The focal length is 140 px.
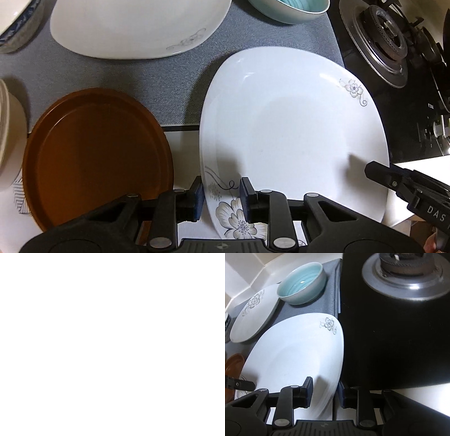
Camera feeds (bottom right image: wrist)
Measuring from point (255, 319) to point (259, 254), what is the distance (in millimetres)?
337

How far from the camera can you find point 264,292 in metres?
0.411

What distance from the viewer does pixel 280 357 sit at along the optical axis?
22.3 centimetres

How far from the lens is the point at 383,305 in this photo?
224mm

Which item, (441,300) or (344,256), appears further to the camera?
(344,256)

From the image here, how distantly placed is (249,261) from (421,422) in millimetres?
674

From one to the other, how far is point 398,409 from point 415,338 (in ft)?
0.454

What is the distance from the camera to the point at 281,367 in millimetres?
213

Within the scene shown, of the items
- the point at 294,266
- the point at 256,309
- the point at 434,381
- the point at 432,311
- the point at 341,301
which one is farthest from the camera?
the point at 294,266

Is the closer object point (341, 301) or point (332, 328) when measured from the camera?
point (332, 328)

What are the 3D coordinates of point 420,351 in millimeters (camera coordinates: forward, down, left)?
(166, 9, -107)

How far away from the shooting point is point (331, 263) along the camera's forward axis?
351 mm

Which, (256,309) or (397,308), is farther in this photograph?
(256,309)

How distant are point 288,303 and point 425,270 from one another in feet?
0.913

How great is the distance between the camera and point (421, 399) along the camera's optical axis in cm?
14.1

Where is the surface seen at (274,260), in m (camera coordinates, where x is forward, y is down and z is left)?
(0.501, -0.358, 0.260)

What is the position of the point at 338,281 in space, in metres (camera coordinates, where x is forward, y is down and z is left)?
(0.300, -0.138, -0.003)

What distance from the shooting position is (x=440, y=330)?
0.166 metres

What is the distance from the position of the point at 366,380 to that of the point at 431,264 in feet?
0.763

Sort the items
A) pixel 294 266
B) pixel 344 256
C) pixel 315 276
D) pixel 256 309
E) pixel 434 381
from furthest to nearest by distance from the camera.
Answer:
pixel 294 266
pixel 256 309
pixel 344 256
pixel 315 276
pixel 434 381

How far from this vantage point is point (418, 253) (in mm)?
211

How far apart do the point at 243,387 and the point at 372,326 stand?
220 mm

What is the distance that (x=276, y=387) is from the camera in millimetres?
194
